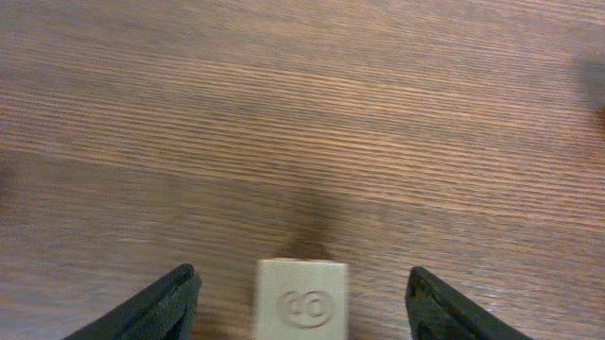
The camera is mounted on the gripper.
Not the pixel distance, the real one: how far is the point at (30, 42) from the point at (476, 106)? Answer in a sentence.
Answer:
From the point at (30, 42) to the point at (476, 106) it is 23.7 cm.
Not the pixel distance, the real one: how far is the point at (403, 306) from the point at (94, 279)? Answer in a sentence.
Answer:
From the point at (403, 306) to the point at (94, 279) it is 13.5 cm.
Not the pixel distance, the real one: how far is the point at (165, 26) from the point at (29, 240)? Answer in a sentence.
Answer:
From the point at (165, 26) to the point at (29, 240) it is 12.3 cm.
